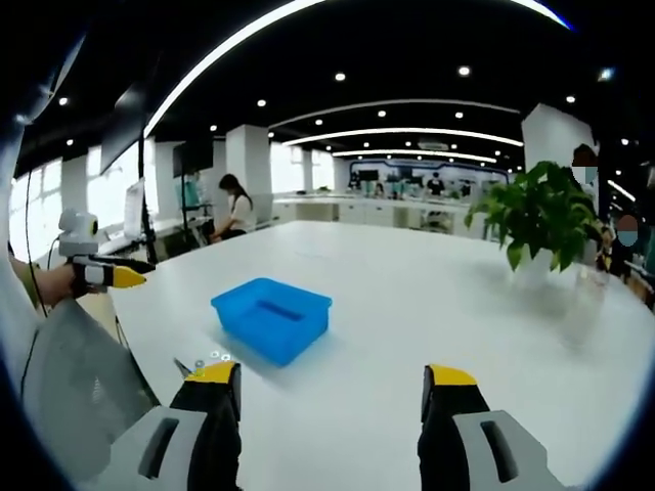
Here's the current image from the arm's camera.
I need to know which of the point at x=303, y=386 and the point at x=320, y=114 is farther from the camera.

The point at x=320, y=114

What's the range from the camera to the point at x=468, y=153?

4033 mm

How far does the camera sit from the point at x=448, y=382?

108 mm

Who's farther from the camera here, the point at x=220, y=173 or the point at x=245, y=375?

The point at x=220, y=173

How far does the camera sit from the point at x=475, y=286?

444 mm

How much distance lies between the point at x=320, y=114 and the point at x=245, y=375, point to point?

4449 mm

